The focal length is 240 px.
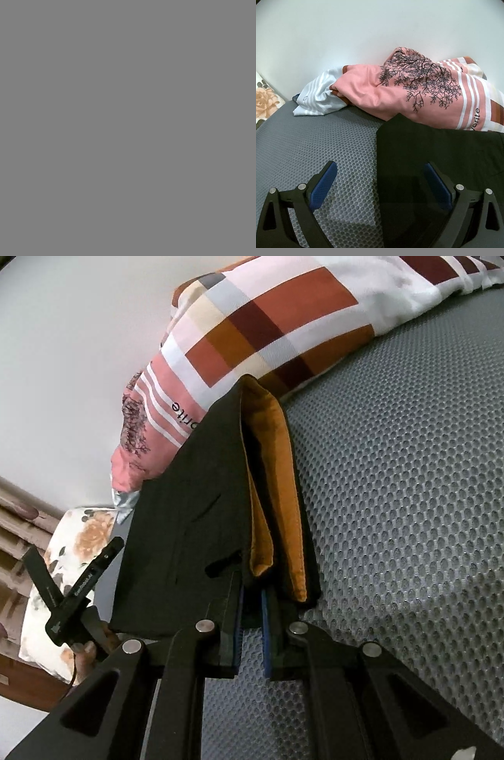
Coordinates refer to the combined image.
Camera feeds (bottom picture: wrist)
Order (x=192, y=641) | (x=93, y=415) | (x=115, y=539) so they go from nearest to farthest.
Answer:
1. (x=192, y=641)
2. (x=115, y=539)
3. (x=93, y=415)

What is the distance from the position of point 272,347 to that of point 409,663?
25.0cm

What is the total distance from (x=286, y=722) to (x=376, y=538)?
118 mm

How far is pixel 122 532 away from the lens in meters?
0.511

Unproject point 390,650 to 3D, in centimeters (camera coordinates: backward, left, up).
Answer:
(-8.6, -6.7, -6.8)

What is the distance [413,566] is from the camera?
97mm

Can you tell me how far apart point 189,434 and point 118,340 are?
11.12 inches

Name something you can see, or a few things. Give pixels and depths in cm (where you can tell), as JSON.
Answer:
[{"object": "mesh mattress", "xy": [432, 508]}, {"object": "pants", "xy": [189, 528]}, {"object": "patterned blanket", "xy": [278, 334], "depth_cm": 17.4}]

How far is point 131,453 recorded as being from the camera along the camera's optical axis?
35.5 centimetres

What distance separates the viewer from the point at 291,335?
17.2 centimetres

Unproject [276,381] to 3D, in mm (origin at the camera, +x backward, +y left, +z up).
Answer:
(-209, -23, 123)

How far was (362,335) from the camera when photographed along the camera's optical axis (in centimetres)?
16.7

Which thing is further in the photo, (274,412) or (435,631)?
(274,412)

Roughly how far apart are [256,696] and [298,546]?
99 mm

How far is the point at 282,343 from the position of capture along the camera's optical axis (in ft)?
0.586

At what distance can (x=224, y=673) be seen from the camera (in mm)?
64

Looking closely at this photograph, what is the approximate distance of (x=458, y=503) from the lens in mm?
90

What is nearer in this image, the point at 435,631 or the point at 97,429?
the point at 435,631
